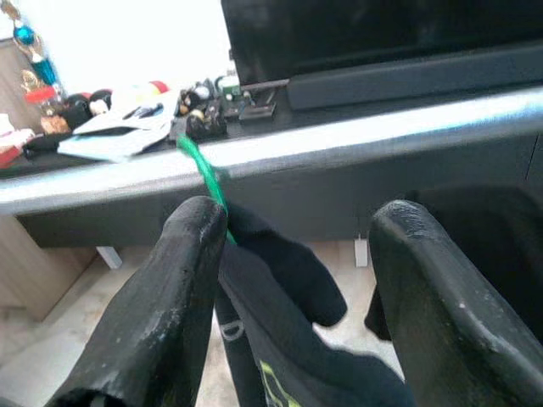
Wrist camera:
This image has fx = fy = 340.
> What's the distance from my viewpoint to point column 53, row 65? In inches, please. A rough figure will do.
roughly 46in
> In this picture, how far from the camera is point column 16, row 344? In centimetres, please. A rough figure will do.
roughly 108cm
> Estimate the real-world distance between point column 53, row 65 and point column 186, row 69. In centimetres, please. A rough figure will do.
roughly 48cm
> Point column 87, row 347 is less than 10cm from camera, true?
yep
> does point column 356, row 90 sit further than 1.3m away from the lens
nope
